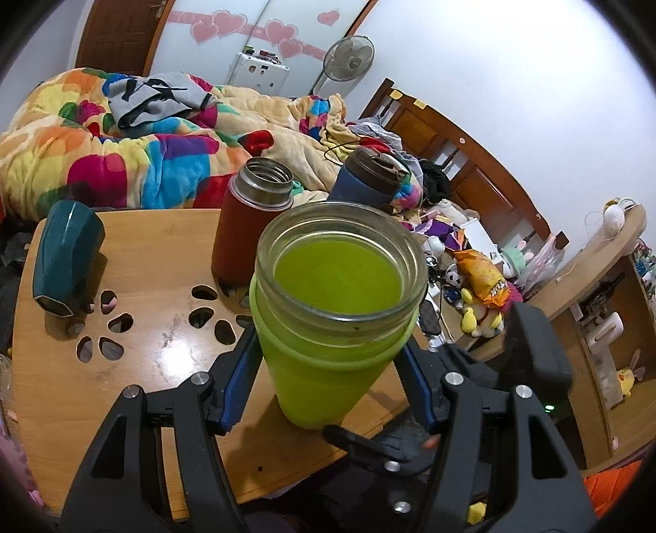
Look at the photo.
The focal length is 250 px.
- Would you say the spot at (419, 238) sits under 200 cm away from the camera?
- yes
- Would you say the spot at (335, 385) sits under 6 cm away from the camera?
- no
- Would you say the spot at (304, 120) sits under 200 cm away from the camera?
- yes
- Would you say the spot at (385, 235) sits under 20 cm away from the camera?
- yes
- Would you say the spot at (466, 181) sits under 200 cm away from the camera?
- yes
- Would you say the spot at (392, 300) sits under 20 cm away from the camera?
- yes
